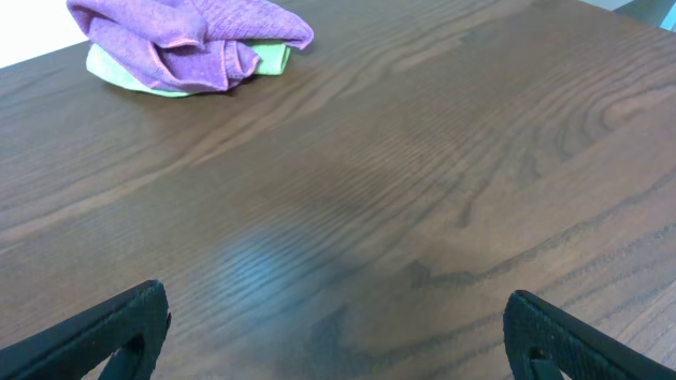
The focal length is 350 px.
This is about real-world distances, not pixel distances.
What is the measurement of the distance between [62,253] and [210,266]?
12.1 cm

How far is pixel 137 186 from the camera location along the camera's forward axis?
298 millimetres

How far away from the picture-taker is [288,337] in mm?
209

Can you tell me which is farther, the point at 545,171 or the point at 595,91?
the point at 595,91

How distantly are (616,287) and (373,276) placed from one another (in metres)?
0.146

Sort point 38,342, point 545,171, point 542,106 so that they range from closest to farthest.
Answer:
point 38,342, point 545,171, point 542,106

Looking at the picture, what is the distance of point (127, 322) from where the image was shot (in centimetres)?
7.7

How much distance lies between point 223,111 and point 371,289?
23.9 centimetres

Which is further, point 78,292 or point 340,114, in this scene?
point 340,114

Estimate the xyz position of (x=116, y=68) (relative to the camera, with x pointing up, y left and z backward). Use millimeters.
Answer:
(132, 239, -370)

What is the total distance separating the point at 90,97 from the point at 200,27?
16.4 centimetres

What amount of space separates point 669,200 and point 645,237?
0.042 m

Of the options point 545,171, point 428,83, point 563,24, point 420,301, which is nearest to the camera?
point 420,301

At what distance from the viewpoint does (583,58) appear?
355mm

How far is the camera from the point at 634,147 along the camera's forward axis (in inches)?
10.90

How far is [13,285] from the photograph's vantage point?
24.7 centimetres

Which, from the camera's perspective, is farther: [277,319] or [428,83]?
[428,83]

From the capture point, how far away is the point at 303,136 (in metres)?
0.318

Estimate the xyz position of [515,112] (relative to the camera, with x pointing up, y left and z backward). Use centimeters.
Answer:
(7.0, -16.0, -31.4)

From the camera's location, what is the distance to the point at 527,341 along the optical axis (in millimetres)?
86

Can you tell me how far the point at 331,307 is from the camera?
0.218m

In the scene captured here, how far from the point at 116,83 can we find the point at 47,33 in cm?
21.3

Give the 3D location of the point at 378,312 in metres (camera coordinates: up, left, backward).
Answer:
(-0.075, -0.025, -0.213)
